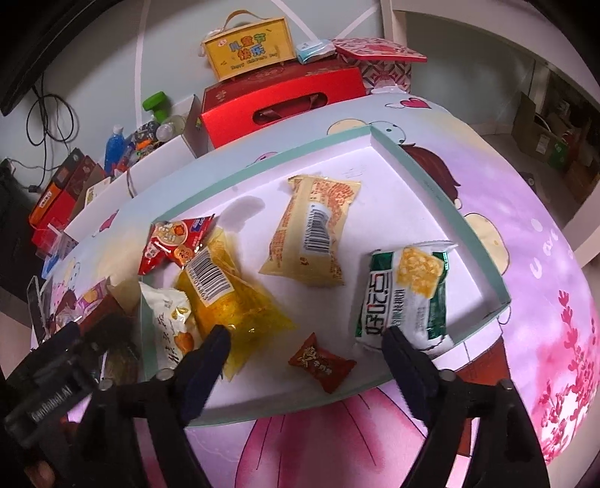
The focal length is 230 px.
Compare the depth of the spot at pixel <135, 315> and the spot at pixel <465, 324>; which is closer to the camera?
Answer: the spot at pixel <465, 324>
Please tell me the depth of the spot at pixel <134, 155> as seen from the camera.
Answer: 45.3cm
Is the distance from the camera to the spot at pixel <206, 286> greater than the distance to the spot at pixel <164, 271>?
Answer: no
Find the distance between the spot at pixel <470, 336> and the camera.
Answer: 11.4cm
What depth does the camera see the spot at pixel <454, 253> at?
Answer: 16.6cm
